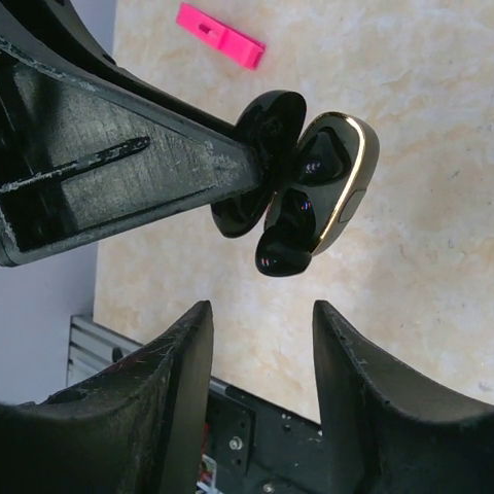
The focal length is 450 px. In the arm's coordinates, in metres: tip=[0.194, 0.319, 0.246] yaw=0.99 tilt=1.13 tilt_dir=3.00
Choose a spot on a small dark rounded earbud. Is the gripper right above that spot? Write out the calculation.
Small dark rounded earbud: pixel (282, 256)
Spot straight below the gripper: (479, 301)
Offset right in the picture ≈ 0.009 m, ignoring height (the point only appears left of the landing spot because of the viewpoint)
Offset up in the picture ≈ 0.018 m
Picture right, in the arm's axes = (cos(yaw), sin(yaw)) = (cos(0.99), sin(0.99)) = (0.549, 0.836)
Picture up, in the arm's axes = (-sin(yaw), cos(yaw)) = (-0.836, 0.549)
Move = offset right × picture right + offset up × picture up = 0.009 × (0.549, 0.836) + 0.018 × (-0.836, 0.549) = (-0.010, 0.017) m
New position = tip + move = (0.194, 0.319) + (-0.010, 0.017) = (0.184, 0.336) m
Distance to move = √((-0.010)² + 0.017²) = 0.01972 m
Lined up (within 0.02 m)? 0.01972 < 0.02, so yes
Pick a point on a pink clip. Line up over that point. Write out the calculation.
Pink clip: pixel (227, 40)
Spot straight below the gripper: (479, 301)
Offset right in the picture ≈ -0.237 m
Offset up in the picture ≈ 0.276 m
Picture right, in the arm's axes = (cos(yaw), sin(yaw)) = (cos(0.99), sin(0.99)) = (0.549, 0.836)
Picture up, in the arm's axes = (-sin(yaw), cos(yaw)) = (-0.836, 0.549)
Move = offset right × picture right + offset up × picture up = -0.237 × (0.549, 0.836) + 0.276 × (-0.836, 0.549) = (-0.361, -0.047) m
New position = tip + move = (0.194, 0.319) + (-0.361, -0.047) = (-0.167, 0.272) m
Distance to move = √((-0.361)² + (-0.047)²) = 0.364 m
Lined up already (within 0.02 m)? 0.364 ≥ 0.02, so no
